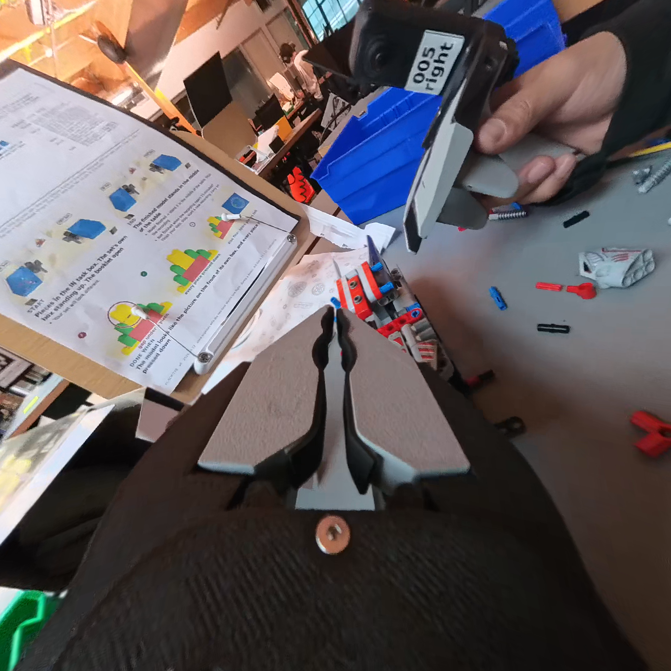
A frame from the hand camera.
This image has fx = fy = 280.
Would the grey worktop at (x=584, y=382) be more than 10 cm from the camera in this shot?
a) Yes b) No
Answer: a
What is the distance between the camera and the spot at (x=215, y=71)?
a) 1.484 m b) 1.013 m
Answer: a
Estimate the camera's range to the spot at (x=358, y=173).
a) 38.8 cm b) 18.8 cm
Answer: a
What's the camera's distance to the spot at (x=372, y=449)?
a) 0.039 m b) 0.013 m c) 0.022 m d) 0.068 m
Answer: d
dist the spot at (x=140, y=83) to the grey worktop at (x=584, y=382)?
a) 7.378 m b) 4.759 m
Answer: a
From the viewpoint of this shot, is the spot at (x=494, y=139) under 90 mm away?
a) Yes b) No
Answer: b
